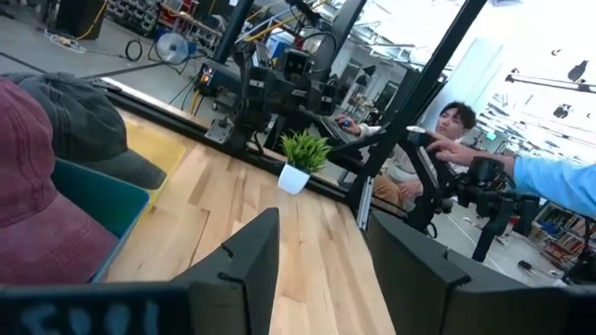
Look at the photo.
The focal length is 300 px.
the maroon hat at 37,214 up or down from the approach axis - Down
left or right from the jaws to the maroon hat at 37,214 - Left
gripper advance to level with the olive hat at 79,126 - 28 cm
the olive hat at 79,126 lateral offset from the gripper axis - Left 29 cm
